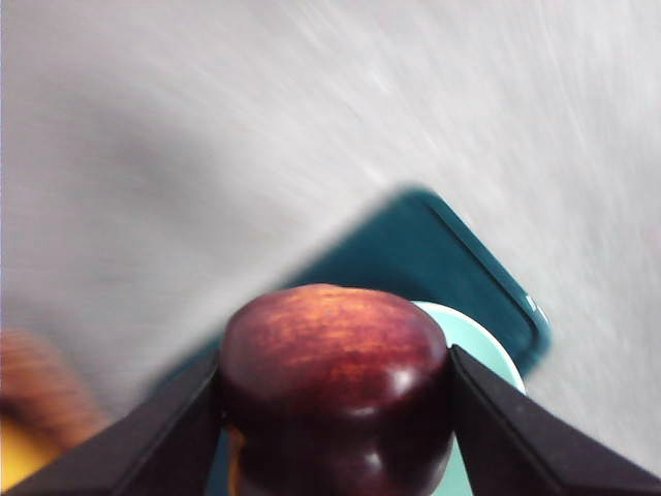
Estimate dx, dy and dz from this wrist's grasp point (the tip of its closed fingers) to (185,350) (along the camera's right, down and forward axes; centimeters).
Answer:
(-10.7, 4.1, 20.3)

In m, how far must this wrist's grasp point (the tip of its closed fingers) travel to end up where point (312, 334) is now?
0.023

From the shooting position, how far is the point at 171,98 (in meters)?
0.377

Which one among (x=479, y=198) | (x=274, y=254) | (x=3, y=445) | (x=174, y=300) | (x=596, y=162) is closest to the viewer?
(x=3, y=445)

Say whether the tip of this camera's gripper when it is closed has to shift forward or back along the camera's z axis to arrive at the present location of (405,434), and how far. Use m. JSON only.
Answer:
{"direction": "back", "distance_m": 0.023}

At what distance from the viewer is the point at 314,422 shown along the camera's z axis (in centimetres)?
9.5

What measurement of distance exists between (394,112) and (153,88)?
0.199 metres

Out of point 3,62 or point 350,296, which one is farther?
point 3,62

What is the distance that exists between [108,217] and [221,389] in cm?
27.8

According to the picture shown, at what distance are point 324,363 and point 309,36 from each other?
1.250 feet

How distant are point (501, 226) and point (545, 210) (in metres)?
0.046

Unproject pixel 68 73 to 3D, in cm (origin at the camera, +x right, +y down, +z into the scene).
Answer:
(-21.1, -13.7, 36.8)

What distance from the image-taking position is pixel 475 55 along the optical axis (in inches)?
17.32

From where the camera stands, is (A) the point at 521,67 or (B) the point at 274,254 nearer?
(B) the point at 274,254

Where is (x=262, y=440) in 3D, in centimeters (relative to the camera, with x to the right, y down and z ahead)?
(-1.6, 4.1, 10.0)

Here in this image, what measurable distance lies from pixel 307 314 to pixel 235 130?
30.2cm

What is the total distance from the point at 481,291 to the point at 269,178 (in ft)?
0.628

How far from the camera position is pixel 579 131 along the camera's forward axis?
0.434m

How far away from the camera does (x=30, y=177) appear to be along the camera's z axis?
13.48 inches

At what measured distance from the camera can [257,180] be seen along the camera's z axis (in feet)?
1.216

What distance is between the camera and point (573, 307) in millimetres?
382

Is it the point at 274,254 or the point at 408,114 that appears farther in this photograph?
the point at 408,114

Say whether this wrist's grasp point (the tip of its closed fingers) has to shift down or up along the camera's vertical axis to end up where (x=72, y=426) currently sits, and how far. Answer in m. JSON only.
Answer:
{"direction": "down", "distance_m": 0.070}

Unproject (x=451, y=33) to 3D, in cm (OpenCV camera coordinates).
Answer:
(10.6, -20.2, 44.2)

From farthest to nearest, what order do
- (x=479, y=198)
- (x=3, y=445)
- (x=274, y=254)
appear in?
(x=479, y=198), (x=274, y=254), (x=3, y=445)

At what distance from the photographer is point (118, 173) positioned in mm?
354

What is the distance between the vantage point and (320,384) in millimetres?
96
